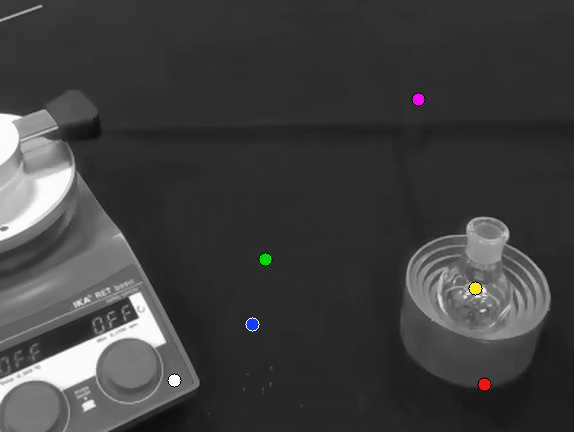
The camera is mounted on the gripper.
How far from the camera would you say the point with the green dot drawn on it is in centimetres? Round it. 68
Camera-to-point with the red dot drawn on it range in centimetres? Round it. 60
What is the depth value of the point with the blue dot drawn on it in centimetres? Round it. 64
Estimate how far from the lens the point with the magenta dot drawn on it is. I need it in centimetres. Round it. 84
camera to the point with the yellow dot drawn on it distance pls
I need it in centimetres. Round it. 60
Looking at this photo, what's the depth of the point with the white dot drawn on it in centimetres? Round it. 57
